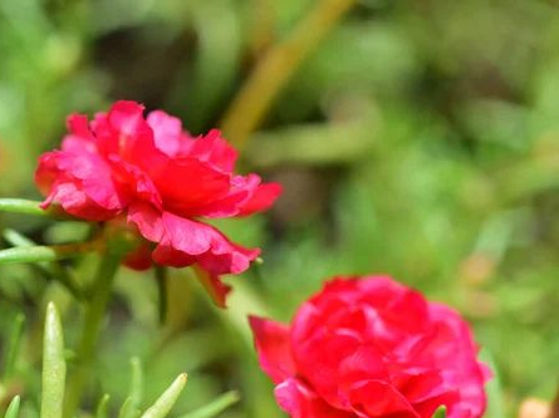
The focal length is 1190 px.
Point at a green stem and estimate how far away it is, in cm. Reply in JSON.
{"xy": [89, 334], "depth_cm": 18.2}
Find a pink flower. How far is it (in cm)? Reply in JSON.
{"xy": [156, 187], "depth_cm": 16.6}
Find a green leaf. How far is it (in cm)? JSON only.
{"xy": [52, 385], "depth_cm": 16.6}
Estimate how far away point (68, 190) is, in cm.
16.5
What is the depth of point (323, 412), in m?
0.170
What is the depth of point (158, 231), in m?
0.162
